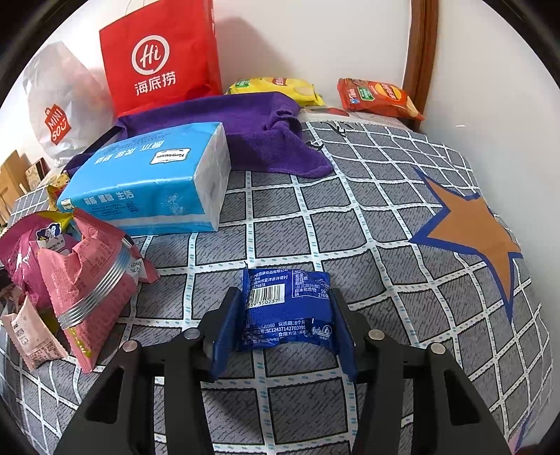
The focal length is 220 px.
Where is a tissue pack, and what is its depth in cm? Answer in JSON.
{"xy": [164, 180], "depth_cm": 11.0}
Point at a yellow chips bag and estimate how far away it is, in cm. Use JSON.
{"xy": [300, 90], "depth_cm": 33.8}
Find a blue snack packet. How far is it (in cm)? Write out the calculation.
Location: (286, 302)
Edge pixels: (245, 308), (332, 311)
Apparent span = sqrt((332 - 245)^2 + (311 - 308)^2) = 87 px
Physical span ≈ 4.2 cm
Distance from the camera = focal length * physical span / apparent span = 220 * 4.2 / 87 = 10.6 cm
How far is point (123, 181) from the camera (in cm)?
11.0
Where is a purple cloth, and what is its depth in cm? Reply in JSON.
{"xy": [251, 142], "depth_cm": 18.3}
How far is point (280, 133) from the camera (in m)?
0.182
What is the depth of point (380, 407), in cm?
4.1
